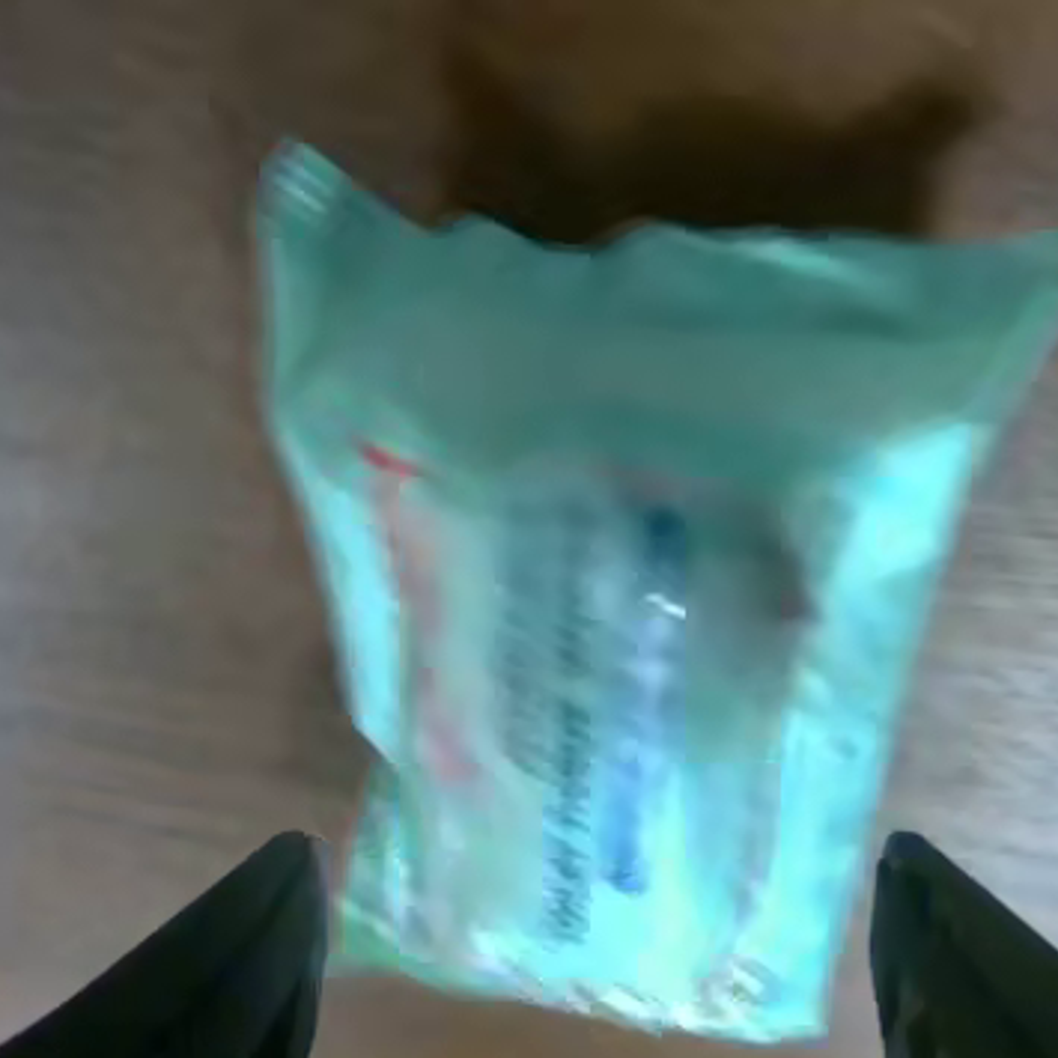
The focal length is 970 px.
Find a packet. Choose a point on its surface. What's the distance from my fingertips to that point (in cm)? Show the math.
Where the fingertips would meet: at (579, 888), depth: about 9.5 cm
Packet: at (636, 657), depth: about 9.4 cm
Forward = object depth - fingertip depth = 9.4 - 9.5 = -0.1 cm
Right of the fingertips: about 0.6 cm
Down from the fingertips: about -2.3 cm
Total distance = sqrt(forward^2 + right^2 + down^2) = sqrt((-0.1)^2 + 0.6^2 + (-2.3)^2) = 2.4 cm
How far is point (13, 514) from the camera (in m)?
0.147
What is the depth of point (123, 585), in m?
0.151
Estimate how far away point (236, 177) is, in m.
0.114
